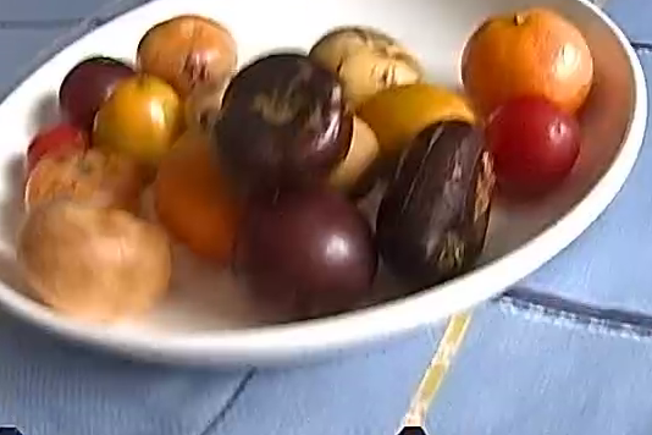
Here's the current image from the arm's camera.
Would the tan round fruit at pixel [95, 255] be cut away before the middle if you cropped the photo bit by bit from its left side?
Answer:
Yes
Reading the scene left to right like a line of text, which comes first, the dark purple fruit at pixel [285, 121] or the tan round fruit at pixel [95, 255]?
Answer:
The tan round fruit
